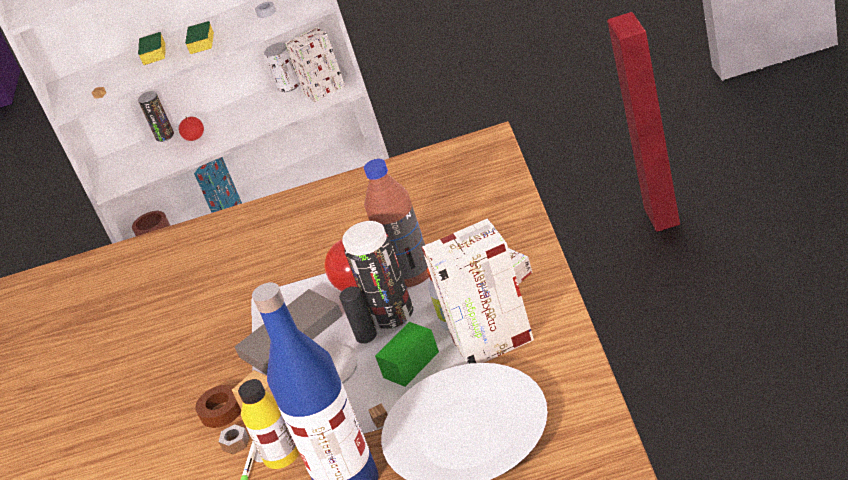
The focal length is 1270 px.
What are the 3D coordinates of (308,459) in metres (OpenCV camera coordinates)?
(-0.132, 0.251, 1.452)

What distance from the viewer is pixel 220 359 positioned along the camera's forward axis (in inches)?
69.60

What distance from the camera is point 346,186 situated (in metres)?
2.036

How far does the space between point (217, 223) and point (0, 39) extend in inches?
115.33

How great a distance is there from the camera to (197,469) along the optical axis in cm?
160.3

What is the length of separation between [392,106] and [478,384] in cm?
231.9

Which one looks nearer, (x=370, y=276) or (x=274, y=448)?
(x=274, y=448)

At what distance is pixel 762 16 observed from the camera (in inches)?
132.34

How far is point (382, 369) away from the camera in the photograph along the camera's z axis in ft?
5.362

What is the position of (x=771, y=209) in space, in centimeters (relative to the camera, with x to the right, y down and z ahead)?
(81.3, -7.1, 297.2)

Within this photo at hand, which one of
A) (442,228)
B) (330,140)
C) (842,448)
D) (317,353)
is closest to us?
(317,353)

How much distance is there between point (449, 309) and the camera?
1566 mm

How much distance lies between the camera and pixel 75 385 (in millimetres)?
1807

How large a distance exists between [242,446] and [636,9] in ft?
8.653

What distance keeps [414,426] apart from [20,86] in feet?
11.510

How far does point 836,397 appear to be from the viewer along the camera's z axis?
247.0 centimetres

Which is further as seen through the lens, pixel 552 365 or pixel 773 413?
pixel 773 413
